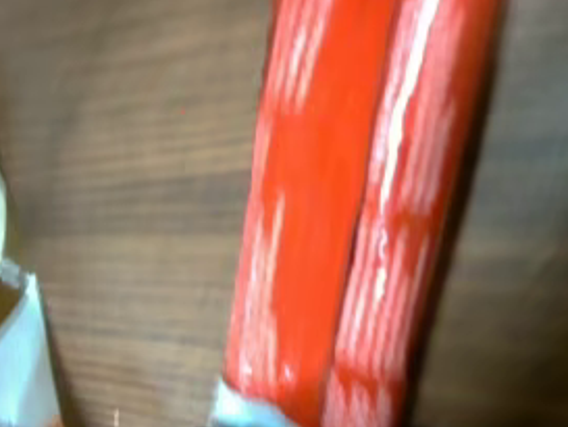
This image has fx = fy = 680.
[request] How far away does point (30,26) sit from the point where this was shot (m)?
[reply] 0.121m
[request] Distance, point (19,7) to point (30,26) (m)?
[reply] 0.004m
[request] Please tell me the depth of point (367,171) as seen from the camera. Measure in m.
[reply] 0.083m
